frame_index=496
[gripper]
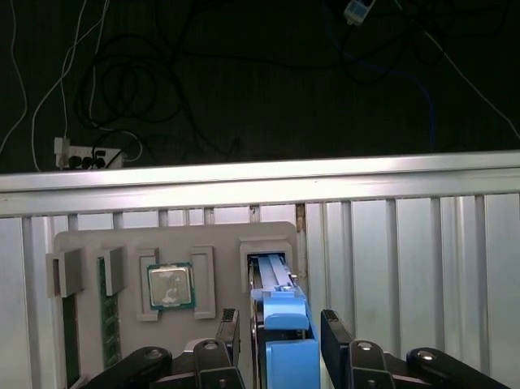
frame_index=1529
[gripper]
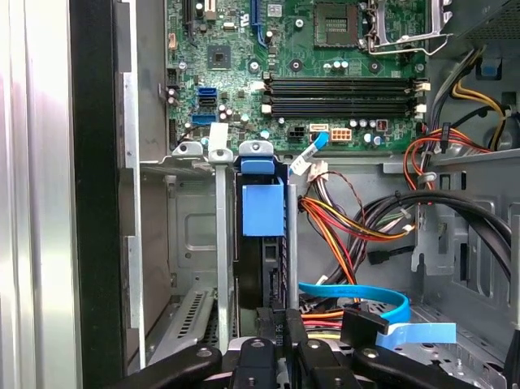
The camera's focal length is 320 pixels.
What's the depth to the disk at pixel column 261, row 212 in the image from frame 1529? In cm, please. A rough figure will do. 16 centimetres.
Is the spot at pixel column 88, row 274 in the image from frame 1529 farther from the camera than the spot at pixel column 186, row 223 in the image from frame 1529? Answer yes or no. No.
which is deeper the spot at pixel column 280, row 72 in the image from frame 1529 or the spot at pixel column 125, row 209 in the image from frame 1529 The spot at pixel column 280, row 72 in the image from frame 1529.
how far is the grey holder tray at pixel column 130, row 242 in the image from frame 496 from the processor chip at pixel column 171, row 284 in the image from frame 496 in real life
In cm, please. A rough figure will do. 5 centimetres.
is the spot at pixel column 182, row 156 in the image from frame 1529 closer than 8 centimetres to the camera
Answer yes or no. No.
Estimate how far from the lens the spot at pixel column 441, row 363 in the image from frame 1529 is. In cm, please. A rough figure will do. 21 centimetres.
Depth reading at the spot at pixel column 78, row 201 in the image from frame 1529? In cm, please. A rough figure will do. 14 centimetres.
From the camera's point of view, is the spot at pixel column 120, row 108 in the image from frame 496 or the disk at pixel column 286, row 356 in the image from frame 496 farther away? The spot at pixel column 120, row 108 in the image from frame 496.
